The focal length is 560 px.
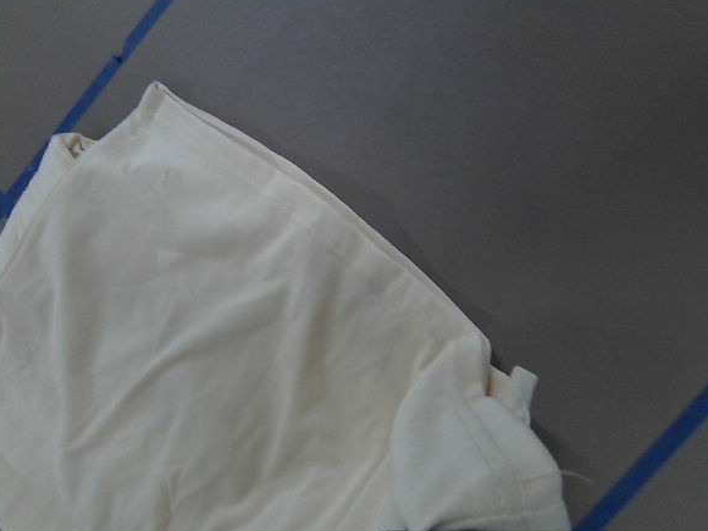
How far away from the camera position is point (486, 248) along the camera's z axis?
0.320 m

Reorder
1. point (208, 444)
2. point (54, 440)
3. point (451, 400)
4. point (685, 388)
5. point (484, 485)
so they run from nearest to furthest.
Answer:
point (484, 485) < point (451, 400) < point (685, 388) < point (208, 444) < point (54, 440)

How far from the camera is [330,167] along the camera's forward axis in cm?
34.4

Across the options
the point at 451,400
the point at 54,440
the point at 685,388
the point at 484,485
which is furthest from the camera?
the point at 54,440

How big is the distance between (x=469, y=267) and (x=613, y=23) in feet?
0.521

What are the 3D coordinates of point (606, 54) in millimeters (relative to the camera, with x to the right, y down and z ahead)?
(141, -118, 311)

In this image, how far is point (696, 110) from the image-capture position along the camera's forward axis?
0.980 feet

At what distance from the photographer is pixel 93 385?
14.05 inches

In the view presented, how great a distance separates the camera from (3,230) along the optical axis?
385mm

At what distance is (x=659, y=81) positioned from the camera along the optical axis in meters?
0.304

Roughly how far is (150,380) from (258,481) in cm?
9.0

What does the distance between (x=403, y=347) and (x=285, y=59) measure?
0.640 feet

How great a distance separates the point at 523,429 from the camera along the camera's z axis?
229 mm

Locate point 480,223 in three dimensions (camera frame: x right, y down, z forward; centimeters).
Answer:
(7.2, -2.4, 32.1)

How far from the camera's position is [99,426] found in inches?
13.82

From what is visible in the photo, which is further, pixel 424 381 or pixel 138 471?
pixel 138 471

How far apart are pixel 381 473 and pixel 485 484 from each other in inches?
3.96

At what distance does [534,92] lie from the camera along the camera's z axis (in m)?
0.319

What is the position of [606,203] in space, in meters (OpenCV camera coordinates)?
(0.138, -0.034, 0.306)

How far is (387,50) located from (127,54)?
178 mm

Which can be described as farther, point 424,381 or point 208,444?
point 208,444

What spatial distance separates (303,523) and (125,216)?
0.214 metres

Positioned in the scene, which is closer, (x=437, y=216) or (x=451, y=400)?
(x=451, y=400)
